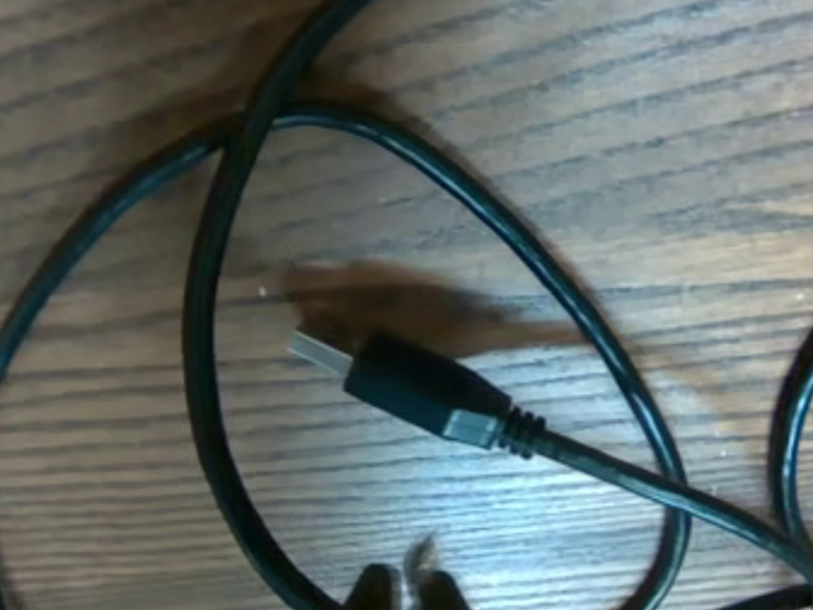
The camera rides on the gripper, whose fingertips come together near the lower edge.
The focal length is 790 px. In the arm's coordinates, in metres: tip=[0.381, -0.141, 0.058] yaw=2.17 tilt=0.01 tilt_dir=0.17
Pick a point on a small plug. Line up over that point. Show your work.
Small plug: pixel (414, 383)
Going straight down, the gripper lands at: (410, 401)
Offset right in the picture ≈ 0.001 m
Offset up in the picture ≈ 0.002 m
Picture right, in the arm's axes = (cos(yaw), sin(yaw)) = (cos(2.17), sin(2.17)) = (-0.564, 0.826)
Picture up, in the arm's axes = (-sin(yaw), cos(yaw)) = (-0.826, -0.564)
Move = offset right · picture right + offset up · picture up = 0.001 · (-0.564, 0.826) + 0.002 · (-0.826, -0.564) = (-0.002, 0.000) m
New position = tip + move = (0.381, -0.141) + (-0.002, 0.000) = (0.379, -0.141) m
Distance to move = √((-0.002)² + 0.000²) = 0.002 m
Lined up already (within 0.02 m)? 0.002 < 0.02, so yes
